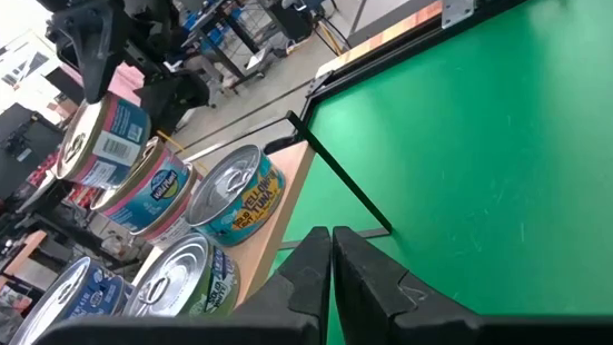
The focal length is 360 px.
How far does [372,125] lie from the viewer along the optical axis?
56.6 centimetres

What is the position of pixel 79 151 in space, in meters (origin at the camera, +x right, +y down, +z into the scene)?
(-0.178, -0.016, 0.276)

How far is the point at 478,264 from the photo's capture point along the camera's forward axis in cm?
30.9

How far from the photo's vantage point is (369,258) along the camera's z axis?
0.081 meters

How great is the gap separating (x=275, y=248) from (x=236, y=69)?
4661mm

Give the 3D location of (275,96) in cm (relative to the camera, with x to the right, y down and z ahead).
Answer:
(-32.2, -77.7, 369.6)

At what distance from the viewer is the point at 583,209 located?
11.24 inches

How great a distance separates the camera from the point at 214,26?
14.757ft

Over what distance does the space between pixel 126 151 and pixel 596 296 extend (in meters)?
0.361

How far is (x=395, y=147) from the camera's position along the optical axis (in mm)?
492

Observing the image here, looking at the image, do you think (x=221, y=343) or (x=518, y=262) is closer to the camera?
(x=221, y=343)

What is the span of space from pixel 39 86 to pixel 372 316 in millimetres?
5381

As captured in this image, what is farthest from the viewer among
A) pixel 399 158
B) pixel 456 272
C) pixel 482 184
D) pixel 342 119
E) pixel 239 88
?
pixel 239 88

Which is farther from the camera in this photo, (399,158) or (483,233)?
(399,158)

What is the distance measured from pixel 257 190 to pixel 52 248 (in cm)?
291.9

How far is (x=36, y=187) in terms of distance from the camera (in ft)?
8.819

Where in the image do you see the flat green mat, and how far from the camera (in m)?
(517, 175), 0.344 m

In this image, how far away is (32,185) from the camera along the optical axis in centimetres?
267.7
